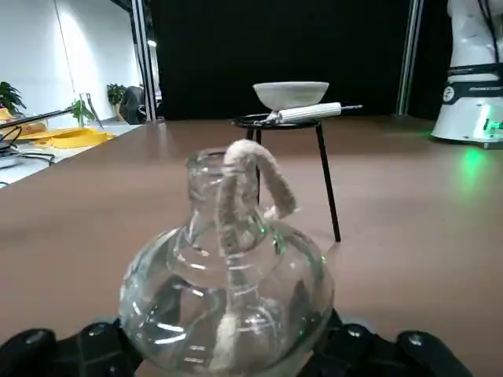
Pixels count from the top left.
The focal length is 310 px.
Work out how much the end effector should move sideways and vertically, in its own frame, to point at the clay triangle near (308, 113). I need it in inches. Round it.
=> right by 2 in, up by 4 in
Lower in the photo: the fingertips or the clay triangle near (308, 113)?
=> the fingertips
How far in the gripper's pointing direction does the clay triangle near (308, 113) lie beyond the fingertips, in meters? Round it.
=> 0.12 m
